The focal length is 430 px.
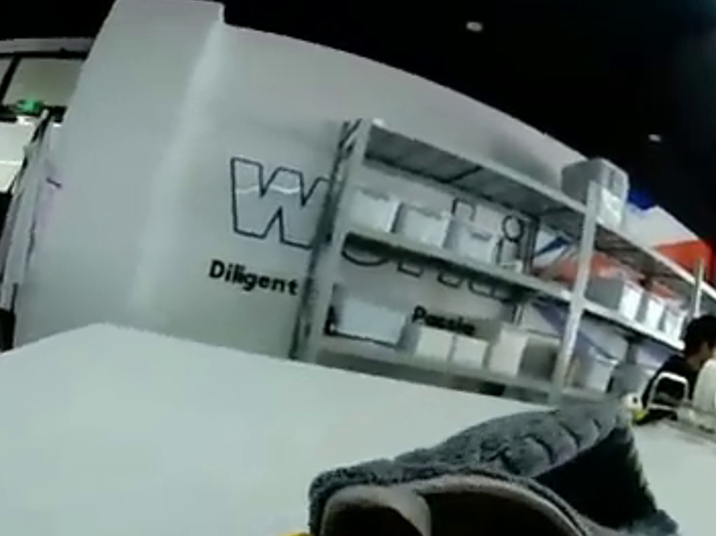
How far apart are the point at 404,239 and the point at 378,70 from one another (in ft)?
4.612

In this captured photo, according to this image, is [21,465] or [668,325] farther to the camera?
[668,325]

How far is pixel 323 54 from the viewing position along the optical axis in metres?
2.716

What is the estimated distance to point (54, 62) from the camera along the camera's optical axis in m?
2.448

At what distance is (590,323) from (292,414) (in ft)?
11.086

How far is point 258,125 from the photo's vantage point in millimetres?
2532

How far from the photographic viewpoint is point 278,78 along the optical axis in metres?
2.597

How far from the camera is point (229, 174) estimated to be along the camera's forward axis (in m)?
2.463

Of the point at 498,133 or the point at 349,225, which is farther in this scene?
the point at 498,133

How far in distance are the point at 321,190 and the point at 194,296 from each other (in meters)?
0.988

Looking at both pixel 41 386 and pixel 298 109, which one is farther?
pixel 298 109

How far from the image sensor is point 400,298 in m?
2.757

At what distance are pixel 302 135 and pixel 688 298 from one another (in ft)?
12.802

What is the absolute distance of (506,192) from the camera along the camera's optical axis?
2679mm

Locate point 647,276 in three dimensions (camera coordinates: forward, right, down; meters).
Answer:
(3.425, 2.727, -0.051)

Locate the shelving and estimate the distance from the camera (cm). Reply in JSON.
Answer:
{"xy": [478, 265], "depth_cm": 230.1}

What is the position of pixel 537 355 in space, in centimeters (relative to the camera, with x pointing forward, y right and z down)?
(266.5, 120.2, 54.0)

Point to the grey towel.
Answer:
(559,508)

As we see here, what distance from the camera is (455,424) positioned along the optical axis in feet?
2.042
